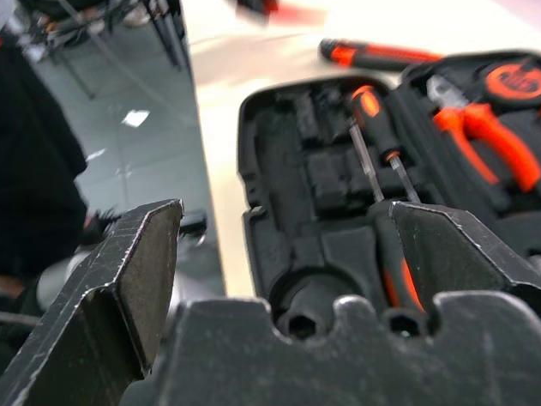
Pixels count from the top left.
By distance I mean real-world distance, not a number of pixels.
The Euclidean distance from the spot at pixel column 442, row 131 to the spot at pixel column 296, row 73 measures 17.1 centimeters.
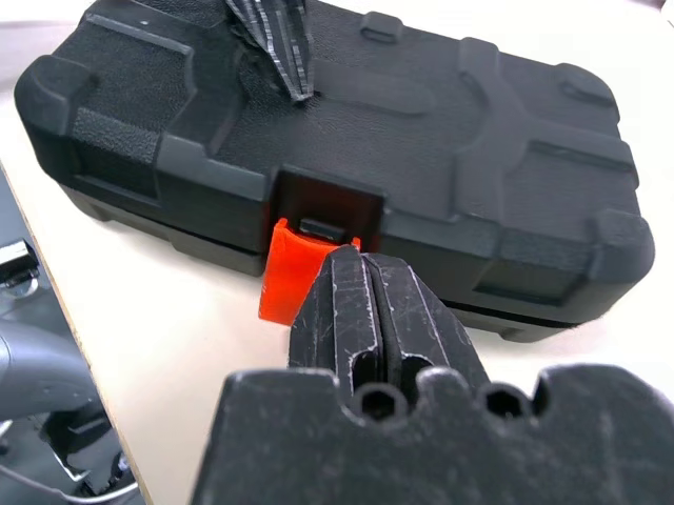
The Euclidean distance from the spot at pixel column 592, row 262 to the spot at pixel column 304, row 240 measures 9.5 centimeters.
